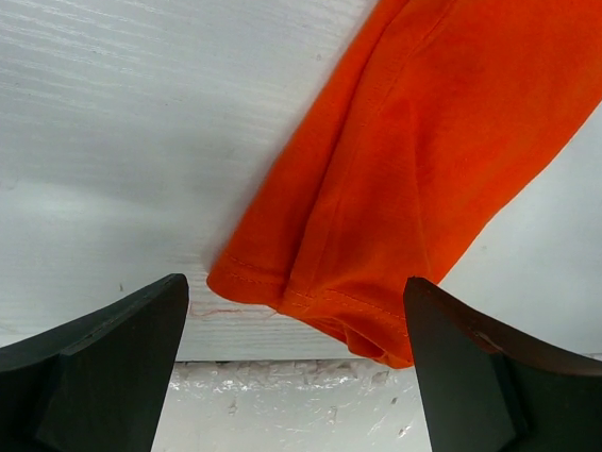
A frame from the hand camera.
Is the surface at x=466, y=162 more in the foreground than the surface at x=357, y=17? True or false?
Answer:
False.
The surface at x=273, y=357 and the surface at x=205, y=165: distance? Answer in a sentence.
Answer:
The distance from the surface at x=273, y=357 to the surface at x=205, y=165 is 11.0 cm.
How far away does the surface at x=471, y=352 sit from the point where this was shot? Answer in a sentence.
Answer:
From where the picture was taken, the surface at x=471, y=352 is about 8.5 cm away.
